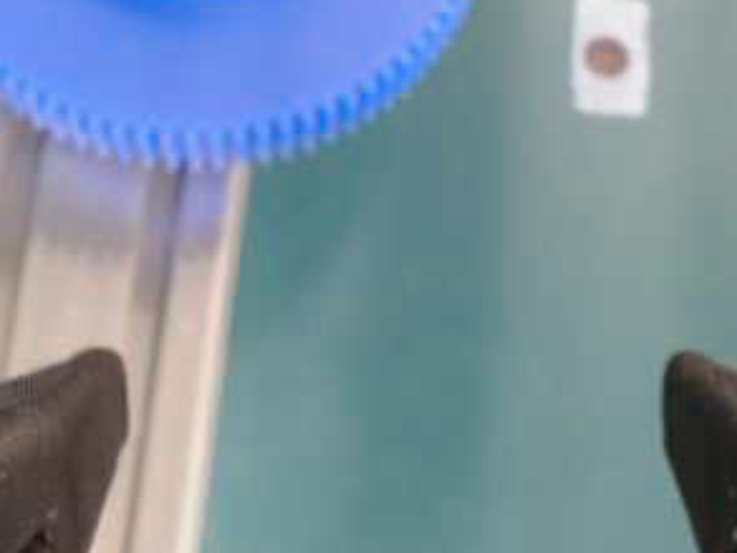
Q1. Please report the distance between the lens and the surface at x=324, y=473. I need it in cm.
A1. 35 centimeters

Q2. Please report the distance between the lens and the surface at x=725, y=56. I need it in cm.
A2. 39 centimeters

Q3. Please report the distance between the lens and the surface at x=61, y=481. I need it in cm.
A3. 14 centimeters

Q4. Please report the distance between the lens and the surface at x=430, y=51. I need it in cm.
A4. 33 centimeters

